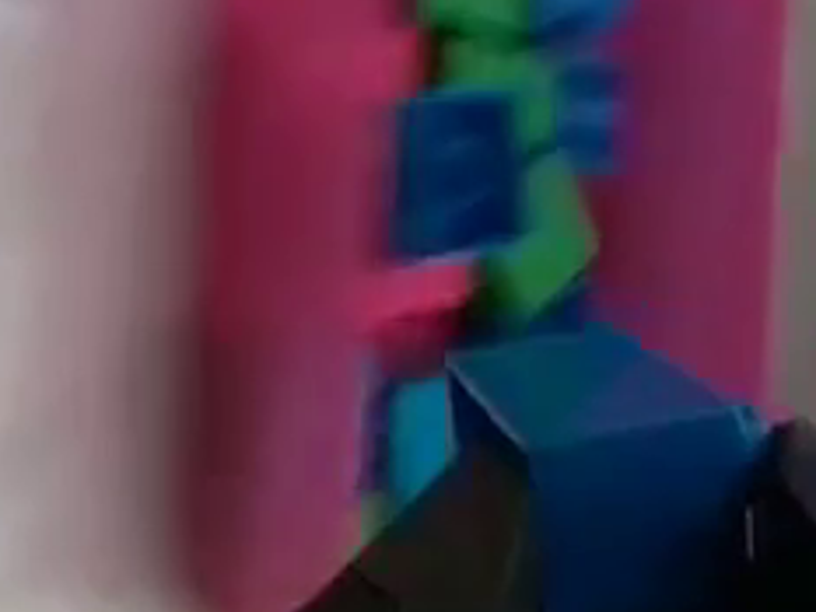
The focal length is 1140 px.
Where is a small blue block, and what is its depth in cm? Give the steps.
Location: (453, 215)
Opposite edges: (455, 92), (455, 257)
Size in pixels = 257 - 92 = 165 px
Real size: about 3.2 cm
Distance from the camera = focal length * real size / size in pixels = 1140 * 3.2 / 165 = 22.1 cm
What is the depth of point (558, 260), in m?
0.268
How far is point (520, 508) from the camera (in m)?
0.084
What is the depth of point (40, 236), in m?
0.217
